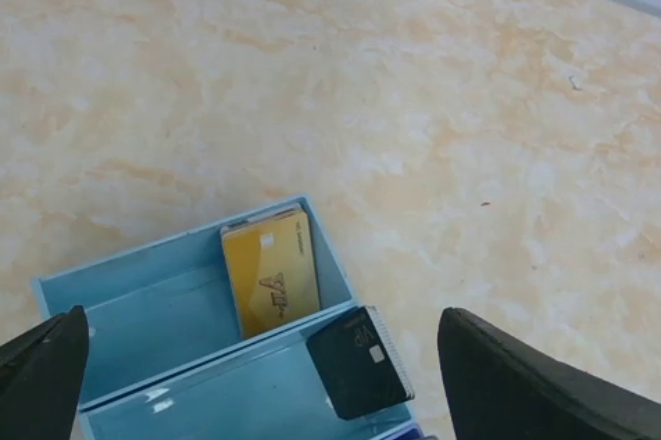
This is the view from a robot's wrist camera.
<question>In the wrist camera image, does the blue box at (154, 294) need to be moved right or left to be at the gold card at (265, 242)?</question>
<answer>Right</answer>
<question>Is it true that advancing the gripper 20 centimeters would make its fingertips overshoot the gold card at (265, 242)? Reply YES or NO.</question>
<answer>YES</answer>
